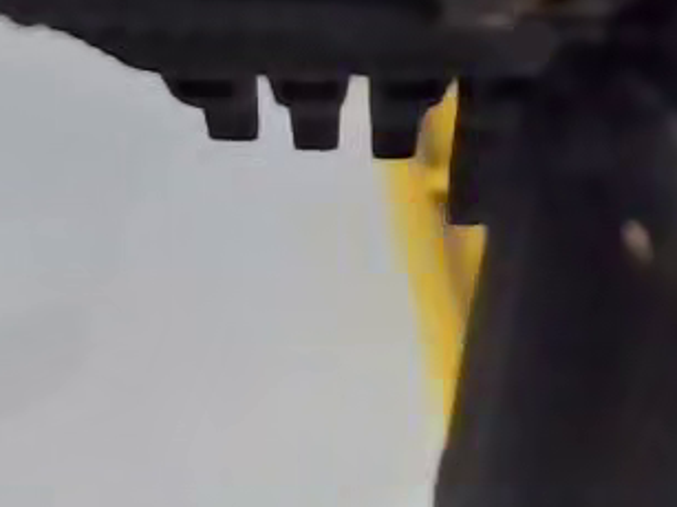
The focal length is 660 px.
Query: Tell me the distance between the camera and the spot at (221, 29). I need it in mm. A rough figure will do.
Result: 61
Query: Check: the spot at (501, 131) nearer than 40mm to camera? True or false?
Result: false
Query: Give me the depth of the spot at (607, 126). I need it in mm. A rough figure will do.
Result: 48
